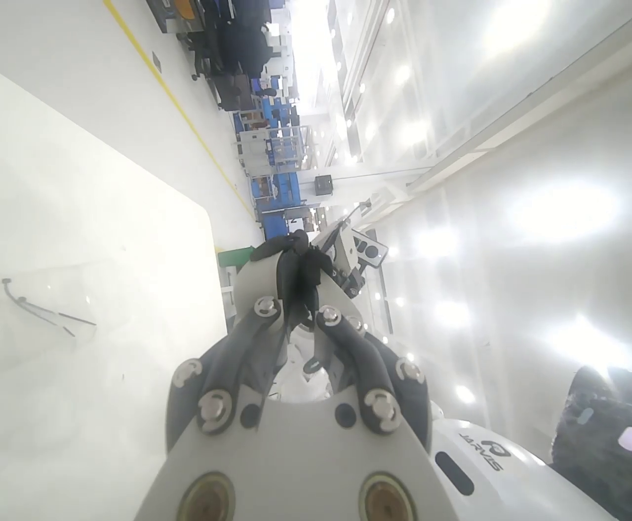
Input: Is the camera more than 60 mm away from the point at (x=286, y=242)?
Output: yes
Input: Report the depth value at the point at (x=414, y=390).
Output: 69 mm
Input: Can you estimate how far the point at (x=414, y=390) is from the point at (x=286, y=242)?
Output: 90 mm
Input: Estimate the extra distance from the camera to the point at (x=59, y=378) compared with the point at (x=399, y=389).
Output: 181 mm
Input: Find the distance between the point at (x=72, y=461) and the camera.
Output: 251 mm
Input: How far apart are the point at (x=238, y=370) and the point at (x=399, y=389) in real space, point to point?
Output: 51 mm
